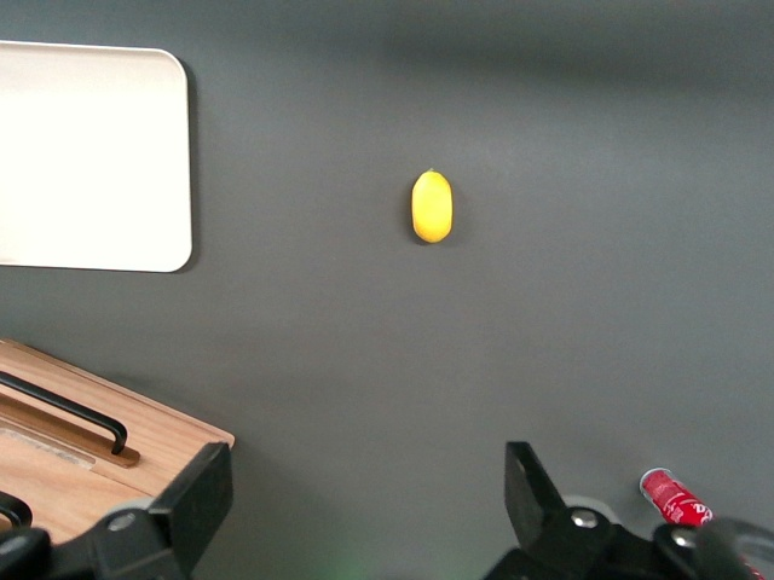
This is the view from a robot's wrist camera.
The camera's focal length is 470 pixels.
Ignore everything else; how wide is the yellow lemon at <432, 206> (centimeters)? 5.2 cm
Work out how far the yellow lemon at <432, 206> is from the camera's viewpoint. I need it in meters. 0.542 m
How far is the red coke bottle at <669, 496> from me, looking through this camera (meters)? 0.603 m
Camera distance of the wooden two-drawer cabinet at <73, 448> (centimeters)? 47.7 cm
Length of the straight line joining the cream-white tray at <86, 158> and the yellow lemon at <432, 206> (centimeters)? 43.0 cm
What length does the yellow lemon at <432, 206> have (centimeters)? 8.7 cm
